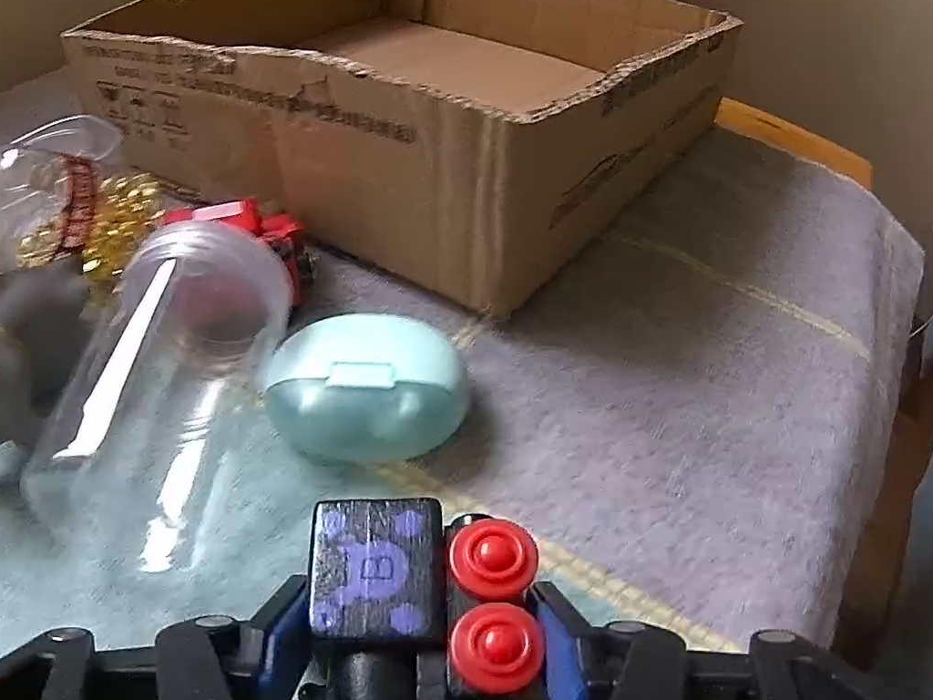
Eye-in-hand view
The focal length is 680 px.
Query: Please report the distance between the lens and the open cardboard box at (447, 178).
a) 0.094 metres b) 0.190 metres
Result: b)
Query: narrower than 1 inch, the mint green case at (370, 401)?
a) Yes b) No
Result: b)
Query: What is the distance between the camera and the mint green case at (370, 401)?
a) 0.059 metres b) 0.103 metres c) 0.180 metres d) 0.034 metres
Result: c)
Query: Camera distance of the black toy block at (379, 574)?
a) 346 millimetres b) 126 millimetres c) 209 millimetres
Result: b)
